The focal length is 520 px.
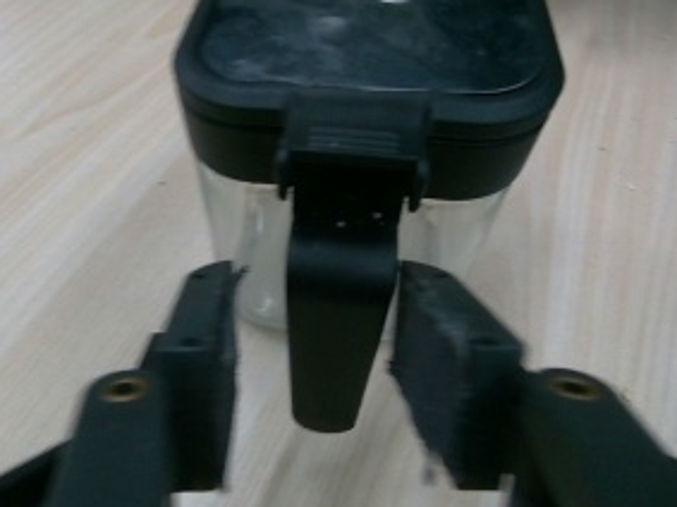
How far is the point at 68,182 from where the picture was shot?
0.637ft

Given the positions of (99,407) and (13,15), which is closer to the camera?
(99,407)

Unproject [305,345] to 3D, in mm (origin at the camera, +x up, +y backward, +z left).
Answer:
(-15, -83, 5)

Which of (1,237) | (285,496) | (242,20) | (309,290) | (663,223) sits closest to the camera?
(309,290)

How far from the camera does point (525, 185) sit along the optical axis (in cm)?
20.9

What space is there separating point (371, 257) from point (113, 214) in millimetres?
143

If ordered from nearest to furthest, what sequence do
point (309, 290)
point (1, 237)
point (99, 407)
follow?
point (99, 407) → point (309, 290) → point (1, 237)

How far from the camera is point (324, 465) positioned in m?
0.14

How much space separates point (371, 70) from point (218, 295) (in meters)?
0.05

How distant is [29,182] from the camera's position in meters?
0.19

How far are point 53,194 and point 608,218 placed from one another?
0.684ft

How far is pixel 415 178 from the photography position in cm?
8.9

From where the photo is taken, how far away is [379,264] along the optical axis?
7.5cm

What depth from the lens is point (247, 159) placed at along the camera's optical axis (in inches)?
3.90

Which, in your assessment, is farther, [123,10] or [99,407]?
[123,10]

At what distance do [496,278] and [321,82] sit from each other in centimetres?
11.1

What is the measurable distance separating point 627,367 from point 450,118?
0.374 feet

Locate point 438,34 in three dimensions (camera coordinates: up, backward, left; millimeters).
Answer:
(42, -102, -19)

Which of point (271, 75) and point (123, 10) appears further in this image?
point (123, 10)

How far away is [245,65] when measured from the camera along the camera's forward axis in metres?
0.10

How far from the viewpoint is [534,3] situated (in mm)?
111

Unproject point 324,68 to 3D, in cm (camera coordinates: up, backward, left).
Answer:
(3.4, -9.5, 0.3)

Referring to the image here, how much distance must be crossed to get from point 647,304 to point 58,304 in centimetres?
19.2
